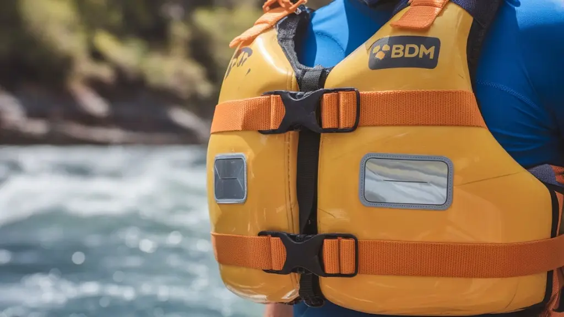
Input: Could you tell me how long the lower buckle at (x=308, y=252) is in the real world? [cm]
Output: 10.6 centimetres.
Input: The orange strap at (x=369, y=111) is bigger or the upper buckle at (x=307, y=111) is bigger?
Output: The orange strap.
Input: Can the hand, opened 6 centimetres, get around the lower buckle at (x=308, y=252)? Write 1 for yes and 0 for no.
Output: 1
Input: How far away does the lower buckle at (x=308, y=252) sit from the point where this was shot? [cm]
Output: 101.8 centimetres.
